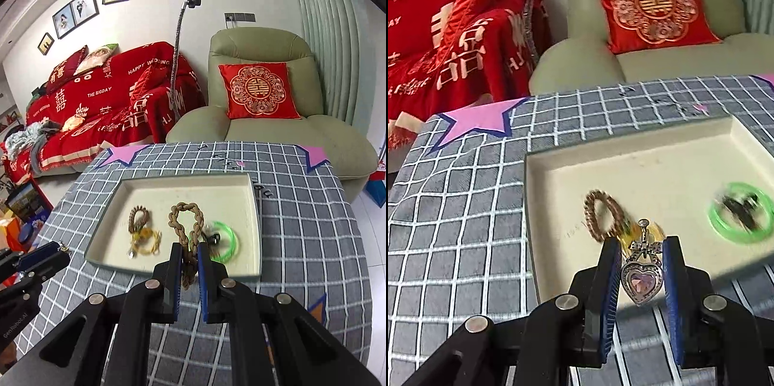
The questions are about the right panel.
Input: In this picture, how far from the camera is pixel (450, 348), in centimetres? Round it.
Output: Approximately 6 centimetres.
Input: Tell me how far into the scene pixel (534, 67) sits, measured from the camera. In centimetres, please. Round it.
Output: About 83 centimetres from the camera.
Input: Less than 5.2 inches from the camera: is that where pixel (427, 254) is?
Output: No.
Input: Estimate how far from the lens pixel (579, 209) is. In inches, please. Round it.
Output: 12 inches or so.
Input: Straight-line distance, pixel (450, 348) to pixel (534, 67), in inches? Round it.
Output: Best guess: 34 inches.
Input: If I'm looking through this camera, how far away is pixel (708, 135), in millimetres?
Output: 369 millimetres from the camera.
